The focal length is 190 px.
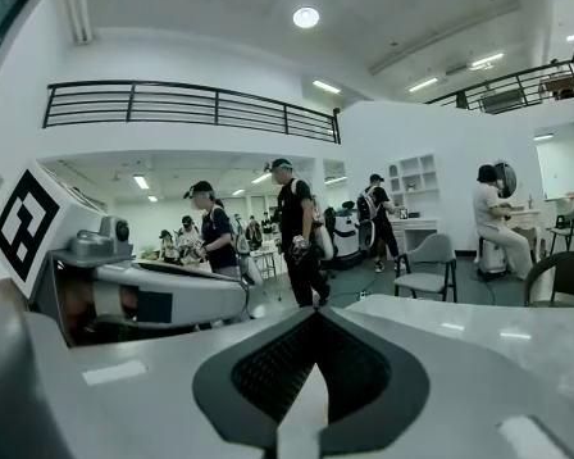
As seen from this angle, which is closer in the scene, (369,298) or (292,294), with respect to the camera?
(369,298)

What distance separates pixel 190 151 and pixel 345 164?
134.02 inches

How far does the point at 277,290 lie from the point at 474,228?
129.04 inches

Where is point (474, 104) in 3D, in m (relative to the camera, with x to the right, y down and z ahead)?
(4.303, -2.919, 2.717)

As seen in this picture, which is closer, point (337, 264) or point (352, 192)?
point (337, 264)

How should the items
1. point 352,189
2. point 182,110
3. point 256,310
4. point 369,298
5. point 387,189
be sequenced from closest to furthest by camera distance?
point 369,298
point 256,310
point 182,110
point 387,189
point 352,189

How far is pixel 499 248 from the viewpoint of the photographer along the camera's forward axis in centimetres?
146.2

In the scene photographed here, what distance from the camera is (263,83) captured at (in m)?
3.693

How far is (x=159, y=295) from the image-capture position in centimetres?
10.5

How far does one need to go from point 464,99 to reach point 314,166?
406.5cm

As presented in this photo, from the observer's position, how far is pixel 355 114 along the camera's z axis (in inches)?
154.50

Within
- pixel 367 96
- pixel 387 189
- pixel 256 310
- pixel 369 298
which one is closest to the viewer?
pixel 369 298

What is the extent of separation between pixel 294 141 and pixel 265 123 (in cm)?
70.0

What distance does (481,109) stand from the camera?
102.80 inches

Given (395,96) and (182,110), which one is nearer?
(182,110)

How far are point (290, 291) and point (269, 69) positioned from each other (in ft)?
15.674

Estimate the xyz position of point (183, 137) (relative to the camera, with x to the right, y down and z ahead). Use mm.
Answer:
(-1749, -1471, 2903)

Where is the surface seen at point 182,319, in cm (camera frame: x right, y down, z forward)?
(-6.4, 5.4, 10.9)

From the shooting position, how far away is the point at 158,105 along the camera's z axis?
272.9 centimetres

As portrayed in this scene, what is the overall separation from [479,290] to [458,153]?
2.195m

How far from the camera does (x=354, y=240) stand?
3435 millimetres

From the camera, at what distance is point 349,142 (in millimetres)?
4238

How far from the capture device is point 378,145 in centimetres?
351.2
